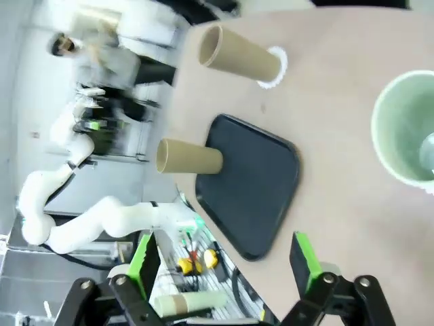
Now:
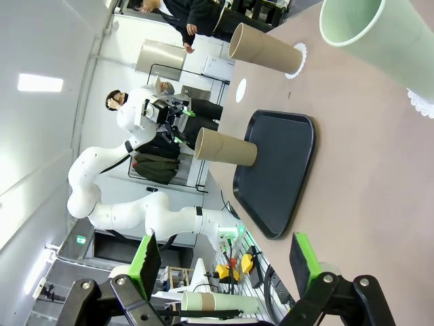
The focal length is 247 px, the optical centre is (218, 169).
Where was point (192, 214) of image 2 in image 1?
[148, 210]
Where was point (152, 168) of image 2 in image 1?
hidden
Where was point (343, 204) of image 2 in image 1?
[329, 245]
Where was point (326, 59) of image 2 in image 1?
[314, 80]
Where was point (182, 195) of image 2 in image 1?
[121, 166]
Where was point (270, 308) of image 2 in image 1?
[240, 302]
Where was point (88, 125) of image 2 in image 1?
[22, 102]
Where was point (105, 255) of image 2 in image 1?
hidden
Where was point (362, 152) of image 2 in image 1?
[352, 201]
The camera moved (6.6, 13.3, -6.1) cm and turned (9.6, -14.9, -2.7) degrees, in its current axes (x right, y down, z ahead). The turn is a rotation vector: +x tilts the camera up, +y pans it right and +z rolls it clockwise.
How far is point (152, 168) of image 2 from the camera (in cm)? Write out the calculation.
In image 1: hidden, so can't triangulate
Estimated depth ≈ 418.4 cm
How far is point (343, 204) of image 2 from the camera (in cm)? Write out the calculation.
In image 1: (329, 245)
Lens distortion: too large to triangulate
Estimated depth ≈ 33.4 cm
